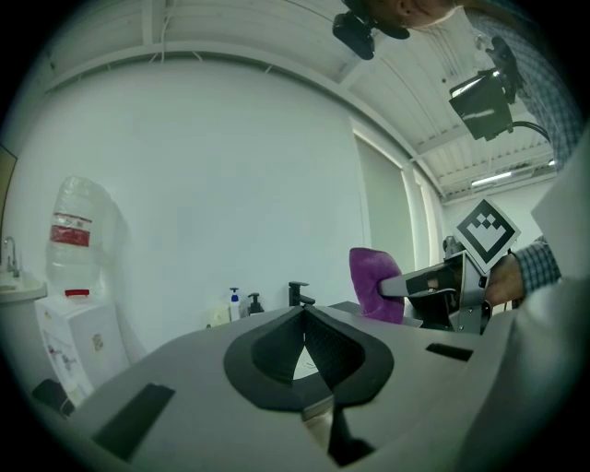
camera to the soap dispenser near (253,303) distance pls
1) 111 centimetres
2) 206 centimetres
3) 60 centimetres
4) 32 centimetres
3
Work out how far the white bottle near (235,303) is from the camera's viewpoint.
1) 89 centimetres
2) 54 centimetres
2
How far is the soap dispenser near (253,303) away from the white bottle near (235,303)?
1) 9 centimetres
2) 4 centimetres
1
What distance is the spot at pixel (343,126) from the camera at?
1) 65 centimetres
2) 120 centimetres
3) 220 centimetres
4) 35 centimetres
2
